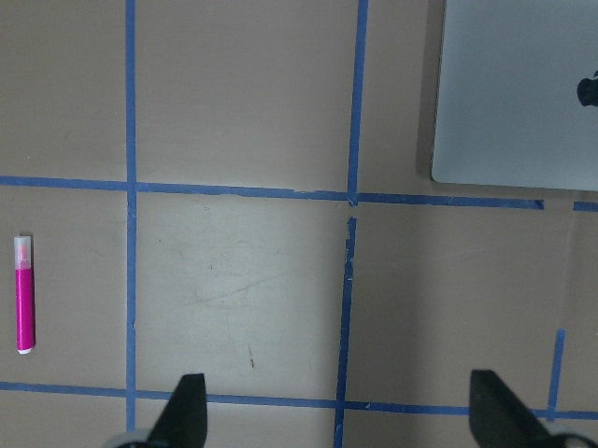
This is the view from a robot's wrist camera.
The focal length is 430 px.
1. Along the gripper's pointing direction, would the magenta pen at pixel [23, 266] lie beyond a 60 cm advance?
No.
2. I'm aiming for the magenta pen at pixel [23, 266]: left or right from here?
Left.
